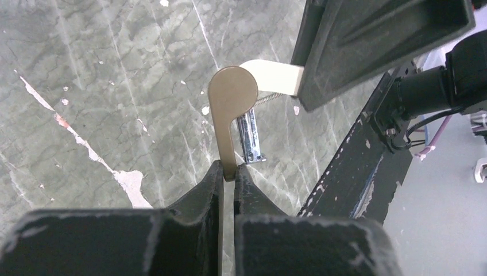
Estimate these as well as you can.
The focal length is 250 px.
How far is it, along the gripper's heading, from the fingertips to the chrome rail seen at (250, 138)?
0.4 inches
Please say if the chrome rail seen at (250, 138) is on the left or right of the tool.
right
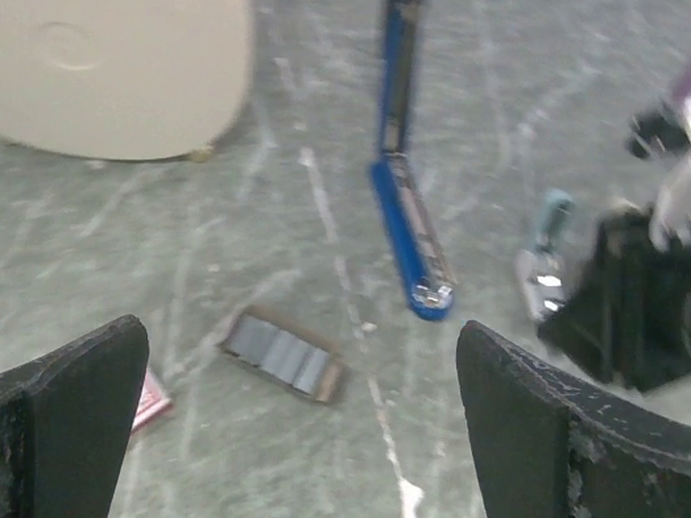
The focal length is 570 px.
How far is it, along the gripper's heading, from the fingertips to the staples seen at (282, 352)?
5.1 inches
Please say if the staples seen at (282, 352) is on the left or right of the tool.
left
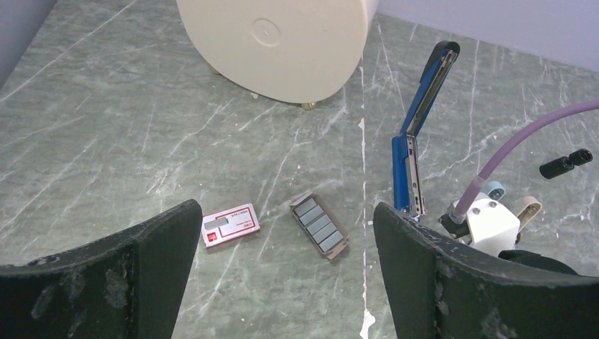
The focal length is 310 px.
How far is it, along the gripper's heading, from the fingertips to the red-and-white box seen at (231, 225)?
4.0 inches
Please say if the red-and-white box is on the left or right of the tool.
left
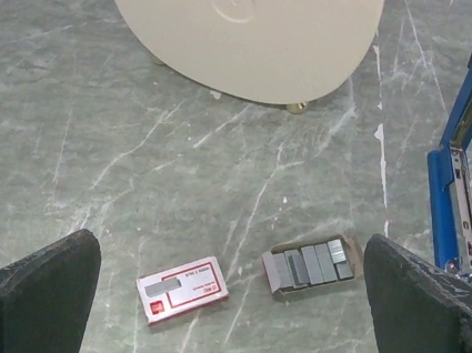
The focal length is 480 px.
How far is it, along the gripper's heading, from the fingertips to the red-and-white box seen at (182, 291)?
3.8 inches
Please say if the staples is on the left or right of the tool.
right
